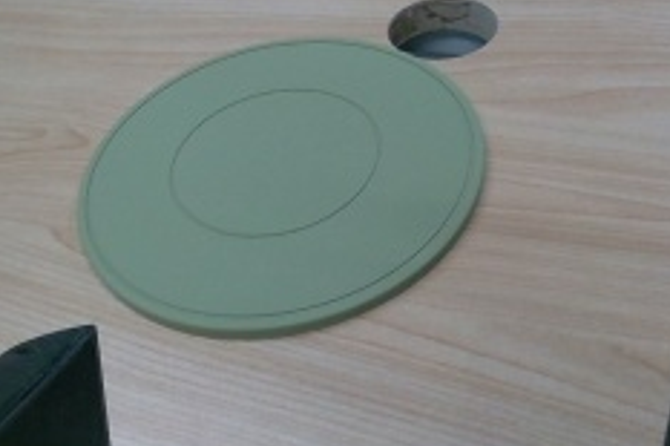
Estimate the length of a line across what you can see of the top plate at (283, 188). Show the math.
Real size ≈ 15.6 cm
Opposite edges: (88, 248), (478, 128)
Size in pixels = √((478 - 88)² + (248 - 128)²) = 408 px
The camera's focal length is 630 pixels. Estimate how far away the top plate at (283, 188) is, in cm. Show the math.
Depth = focal length · real size / size in pixels = 630 · 15.6 / 408 = 24.1 cm
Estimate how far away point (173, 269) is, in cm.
22.4
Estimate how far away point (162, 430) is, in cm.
19.2
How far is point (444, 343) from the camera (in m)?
0.19
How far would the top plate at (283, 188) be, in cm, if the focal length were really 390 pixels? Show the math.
Depth = focal length · real size / size in pixels = 390 · 15.6 / 408 = 14.9 cm
